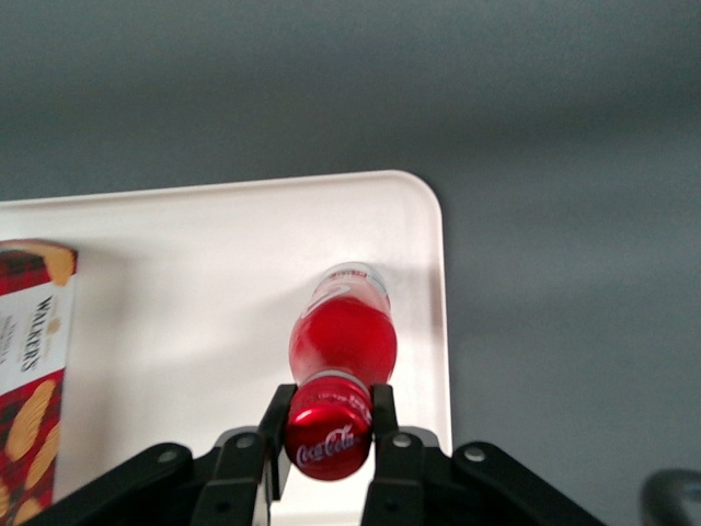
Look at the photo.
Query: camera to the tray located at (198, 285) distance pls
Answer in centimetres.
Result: approximately 30.6 cm
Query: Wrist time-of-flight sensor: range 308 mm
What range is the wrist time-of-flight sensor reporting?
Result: 308 mm
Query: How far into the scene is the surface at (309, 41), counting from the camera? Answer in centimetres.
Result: approximately 29.4 cm
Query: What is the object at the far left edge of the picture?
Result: A red Walkers package
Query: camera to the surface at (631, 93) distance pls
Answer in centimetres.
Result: approximately 29.3 cm
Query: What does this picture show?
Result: A black gripper is at a red-capped Coca-Cola bottle on a white tray, with a red Walkers package at the left and a grey surface around the tray.
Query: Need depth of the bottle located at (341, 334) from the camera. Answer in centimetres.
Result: approximately 17.6 cm
